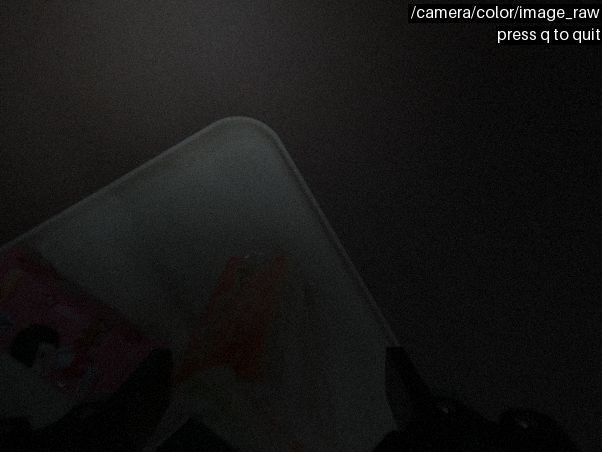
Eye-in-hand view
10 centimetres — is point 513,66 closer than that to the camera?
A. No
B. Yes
A
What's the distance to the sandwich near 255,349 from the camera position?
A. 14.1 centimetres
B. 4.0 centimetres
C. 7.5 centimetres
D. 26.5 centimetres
A
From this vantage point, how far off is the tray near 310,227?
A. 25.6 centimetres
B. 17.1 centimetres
A
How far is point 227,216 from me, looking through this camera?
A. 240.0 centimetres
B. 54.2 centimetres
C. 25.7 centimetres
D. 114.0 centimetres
C
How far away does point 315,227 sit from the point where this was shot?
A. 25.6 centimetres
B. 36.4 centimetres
A
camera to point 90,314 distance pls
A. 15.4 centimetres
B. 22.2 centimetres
B
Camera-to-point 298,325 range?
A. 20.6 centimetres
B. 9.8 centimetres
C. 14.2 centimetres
A
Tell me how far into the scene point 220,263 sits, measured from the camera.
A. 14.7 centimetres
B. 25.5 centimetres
B
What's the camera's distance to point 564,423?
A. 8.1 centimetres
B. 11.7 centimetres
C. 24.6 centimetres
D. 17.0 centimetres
C
